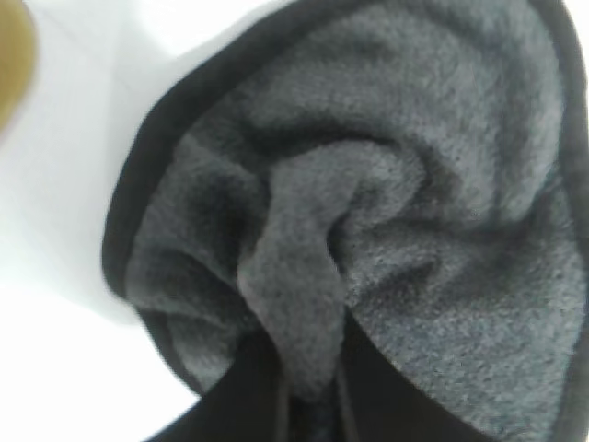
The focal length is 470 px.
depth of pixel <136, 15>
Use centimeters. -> 12.8 cm.
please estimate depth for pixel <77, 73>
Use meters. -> I'd say 0.132 m.
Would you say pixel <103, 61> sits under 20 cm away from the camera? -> yes
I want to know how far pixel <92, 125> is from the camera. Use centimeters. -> 13.4 cm, roughly.
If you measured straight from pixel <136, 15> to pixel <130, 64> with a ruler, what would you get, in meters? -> approx 0.013 m
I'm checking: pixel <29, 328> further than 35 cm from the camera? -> no
